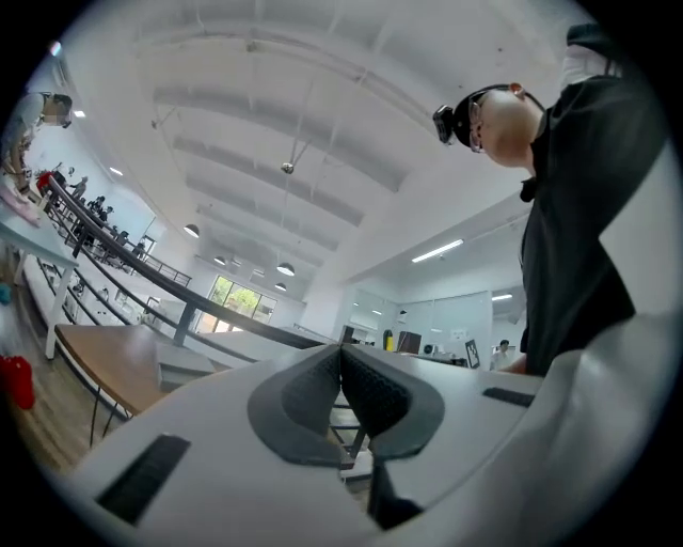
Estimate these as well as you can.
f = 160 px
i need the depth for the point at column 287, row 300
I'd estimate 690.0 centimetres.
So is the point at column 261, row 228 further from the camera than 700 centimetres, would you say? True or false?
false
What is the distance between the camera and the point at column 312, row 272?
673.7 centimetres, roughly.
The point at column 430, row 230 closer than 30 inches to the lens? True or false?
false
